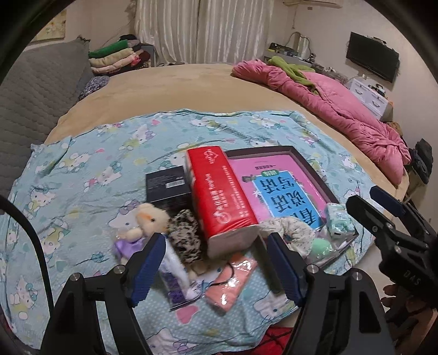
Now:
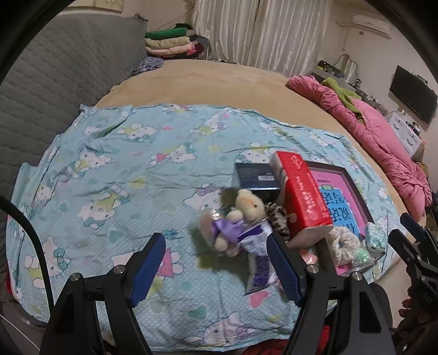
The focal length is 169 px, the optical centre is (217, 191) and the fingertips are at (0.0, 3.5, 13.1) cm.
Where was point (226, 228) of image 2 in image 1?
[125, 249]
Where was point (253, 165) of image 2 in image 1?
[164, 172]
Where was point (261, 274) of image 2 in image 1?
[174, 290]
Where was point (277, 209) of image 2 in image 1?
[177, 219]
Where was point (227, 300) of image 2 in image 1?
[152, 317]
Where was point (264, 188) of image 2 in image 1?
[170, 195]
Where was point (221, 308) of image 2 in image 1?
[150, 325]
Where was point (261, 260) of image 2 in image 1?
[167, 277]
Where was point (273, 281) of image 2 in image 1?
[197, 296]
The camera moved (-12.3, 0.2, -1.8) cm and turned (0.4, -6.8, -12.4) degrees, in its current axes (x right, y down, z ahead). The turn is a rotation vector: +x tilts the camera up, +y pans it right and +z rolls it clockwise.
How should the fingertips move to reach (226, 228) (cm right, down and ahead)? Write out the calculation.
Same point in image 1: (125, 249)
Lens distortion: too large to triangulate
Depth by eye ≈ 22.0 cm
Right of the camera ≈ 1.2 cm
Down from the camera ≈ 5.1 cm
From the fingertips = (right, down, depth) − fingertips = (1.2, 5.1, 22.0) − (0.0, 3.5, 13.1) = (1.2, 1.6, 8.9) cm
If I closed now, would that point be between the fingertips? no
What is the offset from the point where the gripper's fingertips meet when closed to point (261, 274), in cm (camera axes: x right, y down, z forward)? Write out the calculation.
Same point in image 1: (174, 290)
Lens distortion: too large to triangulate
Depth by eye ≈ 21.2 cm
Right of the camera ≈ 6.2 cm
Down from the camera ≈ 11.8 cm
From the fingertips = (right, down, depth) − fingertips = (6.2, 11.8, 21.2) − (0.0, 3.5, 13.1) = (6.2, 8.3, 8.1) cm
If I closed now, would that point be between the fingertips? no
